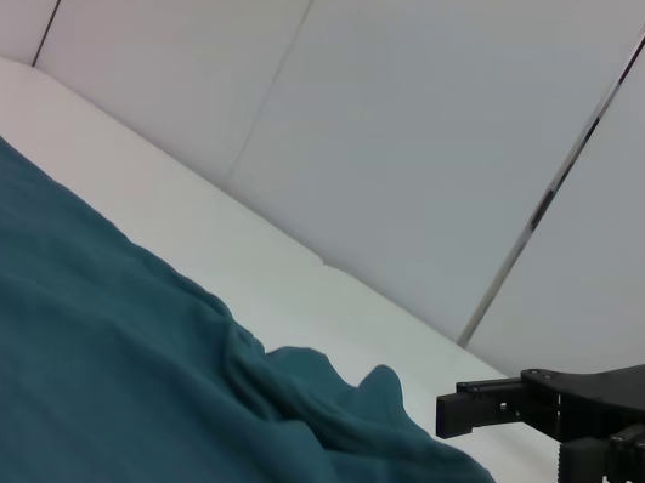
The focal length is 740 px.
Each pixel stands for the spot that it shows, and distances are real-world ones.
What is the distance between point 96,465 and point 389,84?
0.659m

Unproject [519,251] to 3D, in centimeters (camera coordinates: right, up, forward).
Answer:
(21.9, -1.2, 82.2)

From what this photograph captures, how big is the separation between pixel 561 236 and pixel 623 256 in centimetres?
6.6

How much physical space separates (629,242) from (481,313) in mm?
175

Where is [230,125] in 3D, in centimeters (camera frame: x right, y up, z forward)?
(-12.2, 15.4, 98.9)

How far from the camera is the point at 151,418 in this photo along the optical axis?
1.256ft

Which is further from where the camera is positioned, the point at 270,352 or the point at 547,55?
the point at 547,55

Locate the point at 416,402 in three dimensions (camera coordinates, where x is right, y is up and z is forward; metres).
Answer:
(0.075, -0.130, 0.592)

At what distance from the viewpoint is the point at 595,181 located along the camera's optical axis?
788 mm

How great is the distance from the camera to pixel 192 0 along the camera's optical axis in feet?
3.347

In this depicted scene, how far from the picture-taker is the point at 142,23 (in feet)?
3.460

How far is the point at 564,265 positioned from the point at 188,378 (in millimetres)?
513

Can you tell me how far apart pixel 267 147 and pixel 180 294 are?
45.2cm

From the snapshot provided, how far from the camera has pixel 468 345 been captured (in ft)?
2.750

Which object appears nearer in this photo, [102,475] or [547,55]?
[102,475]

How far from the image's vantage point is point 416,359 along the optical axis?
705mm

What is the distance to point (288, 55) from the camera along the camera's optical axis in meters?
0.954

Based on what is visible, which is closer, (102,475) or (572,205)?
(102,475)

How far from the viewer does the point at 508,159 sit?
829 millimetres

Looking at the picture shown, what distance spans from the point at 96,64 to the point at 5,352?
793 millimetres

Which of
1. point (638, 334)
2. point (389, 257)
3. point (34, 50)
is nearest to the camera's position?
point (638, 334)

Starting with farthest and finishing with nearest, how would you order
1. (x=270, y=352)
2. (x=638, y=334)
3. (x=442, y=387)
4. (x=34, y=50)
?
(x=34, y=50) → (x=638, y=334) → (x=442, y=387) → (x=270, y=352)

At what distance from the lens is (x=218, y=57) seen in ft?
3.280
